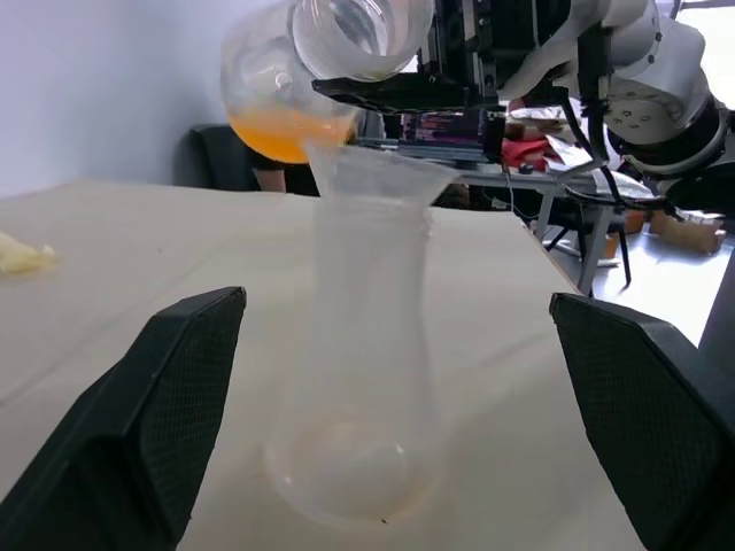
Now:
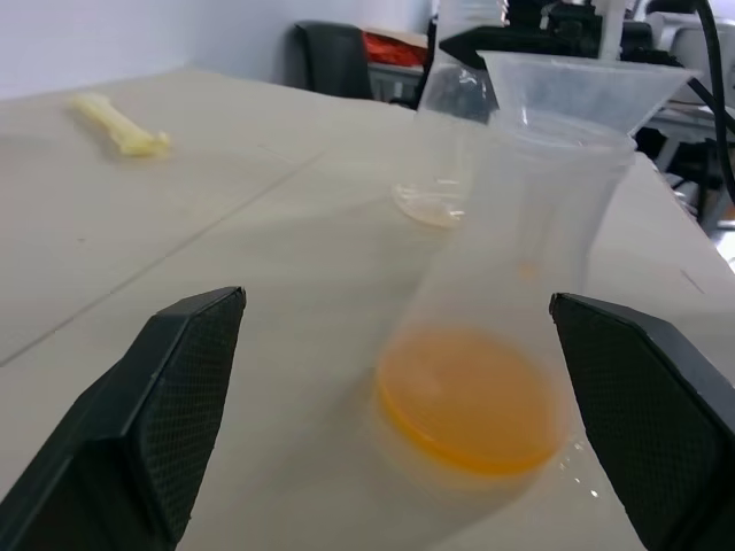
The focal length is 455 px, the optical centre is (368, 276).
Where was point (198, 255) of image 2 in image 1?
[84, 364]
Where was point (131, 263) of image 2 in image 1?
[7, 383]
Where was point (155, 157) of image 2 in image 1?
[39, 271]
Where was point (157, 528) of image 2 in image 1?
on the gripper
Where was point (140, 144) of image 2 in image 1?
[22, 259]
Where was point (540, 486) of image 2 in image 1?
[428, 531]
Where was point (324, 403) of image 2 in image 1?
[216, 491]
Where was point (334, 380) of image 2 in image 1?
[227, 467]
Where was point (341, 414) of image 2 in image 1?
[233, 500]
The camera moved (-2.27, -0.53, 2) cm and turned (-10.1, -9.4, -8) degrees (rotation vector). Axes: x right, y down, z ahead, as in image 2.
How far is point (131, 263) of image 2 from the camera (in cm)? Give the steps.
Match in image 1: (7, 383)
Lens distortion: too large to triangulate
Depth ≈ 26.9 cm
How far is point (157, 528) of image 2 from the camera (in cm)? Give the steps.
Match in image 1: it moves with the camera, so can't triangulate
Depth ≈ 6.2 cm
